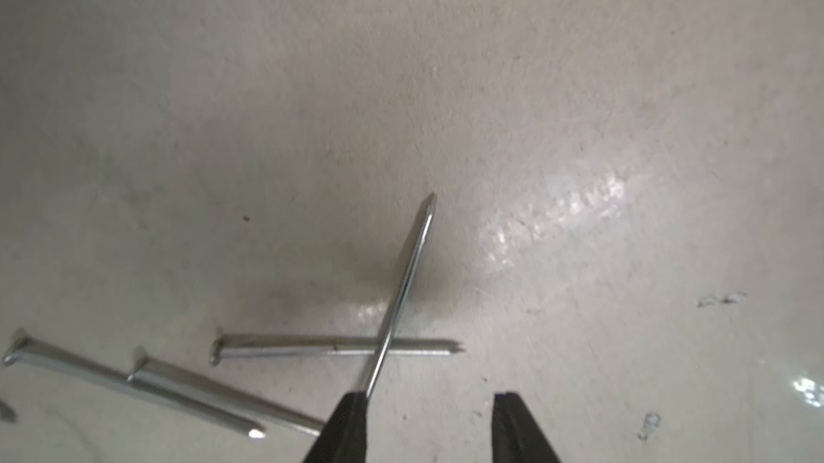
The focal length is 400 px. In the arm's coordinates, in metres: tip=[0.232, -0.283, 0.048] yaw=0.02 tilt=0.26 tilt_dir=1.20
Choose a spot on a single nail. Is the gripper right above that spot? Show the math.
Single nail: at (404, 286)
Going straight down, the gripper lands at: (431, 342)
Error right in the image: about -0.008 m
Error up in the image: about 0.018 m
Image right, in the arm's axes = (cos(yaw), sin(yaw)) = (cos(0.02), sin(0.02)) = (1.000, 0.020)
Image up, in the arm's axes = (-sin(yaw), cos(yaw)) = (-0.020, 1.000)
Move = error right * image right + error up * image up = -0.008 * (1.000, 0.020) + 0.018 * (-0.020, 1.000) = (-0.008, 0.018) m
Target = tip + move = (0.232, -0.283) + (-0.008, 0.018) = (0.224, -0.265) m
Length of the move = sqrt((-0.008)^2 + 0.018^2) = 0.01970 m
Lined up (within 0.02 m)? 0.01970 < 0.02, so yes
